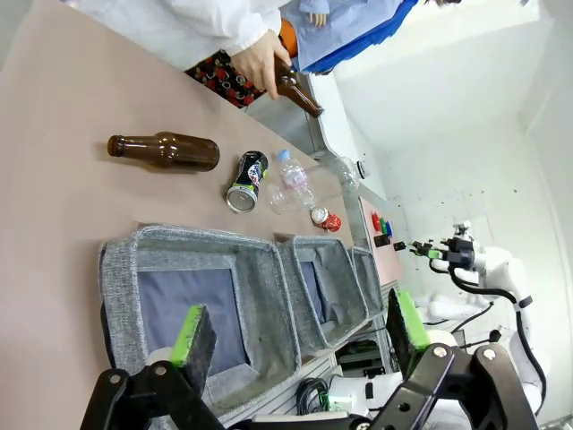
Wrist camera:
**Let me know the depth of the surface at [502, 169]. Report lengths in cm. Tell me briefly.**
The surface at [502, 169] appears at a camera distance of 301.5 cm.

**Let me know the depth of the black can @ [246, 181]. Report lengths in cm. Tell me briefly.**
The black can @ [246, 181] appears at a camera distance of 58.2 cm.

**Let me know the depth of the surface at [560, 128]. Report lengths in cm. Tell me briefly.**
The surface at [560, 128] appears at a camera distance of 224.4 cm.

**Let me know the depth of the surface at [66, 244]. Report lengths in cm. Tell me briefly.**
The surface at [66, 244] appears at a camera distance of 28.9 cm.

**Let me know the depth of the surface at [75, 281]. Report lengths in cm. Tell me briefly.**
The surface at [75, 281] appears at a camera distance of 28.8 cm.

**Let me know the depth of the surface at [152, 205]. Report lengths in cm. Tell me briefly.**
The surface at [152, 205] appears at a camera distance of 41.9 cm.

